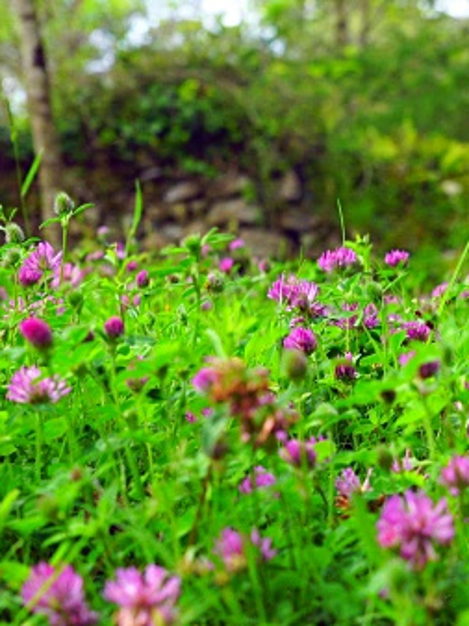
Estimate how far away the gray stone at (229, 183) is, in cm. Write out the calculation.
Edge pixels: (206, 189), (251, 187)
Actual span ≈ 12.0 cm
Span in pixels = sqrt((251 - 206)^2 + (189 - 187)^2) = 45 px
Focal length ≈ 1130 px
Depth = focal length * actual span / span in pixels = 1130 * 12.0 / 45 = 301.3 cm
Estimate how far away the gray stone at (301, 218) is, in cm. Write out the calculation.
Edge pixels: (280, 217), (319, 224)
Actual span ≈ 10.5 cm
Span in pixels = sqrt((319 - 280)^2 + (224 - 217)^2) = 40 px
Depth = focal length * actual span / span in pixels = 1130 * 10.5 / 40 = 296.6 cm
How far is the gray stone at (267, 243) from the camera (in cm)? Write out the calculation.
Edge pixels: (238, 238), (286, 238)
Actual span ≈ 12.2 cm
Span in pixels = 286 - 238 = 48 px
Depth = focal length * actual span / span in pixels = 1130 * 12.2 / 48 = 287.2 cm
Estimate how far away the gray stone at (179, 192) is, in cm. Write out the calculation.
Edge pixels: (163, 200), (199, 187)
Actual span ≈ 10.1 cm
Span in pixels = sqrt((199 - 163)^2 + (200 - 187)^2) = 38 px
Depth = focal length * actual span / span in pixels = 1130 * 10.1 / 38 = 300.3 cm
